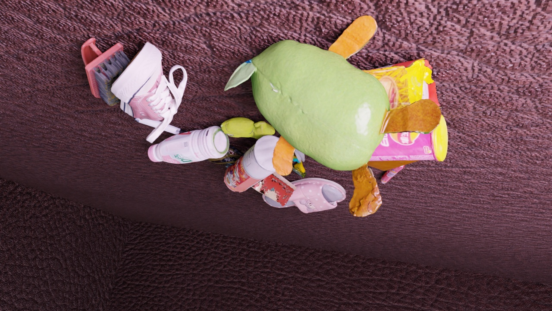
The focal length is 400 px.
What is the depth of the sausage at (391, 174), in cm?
87.5
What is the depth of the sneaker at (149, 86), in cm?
61.0
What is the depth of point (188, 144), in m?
0.833
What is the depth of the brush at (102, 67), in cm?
63.0
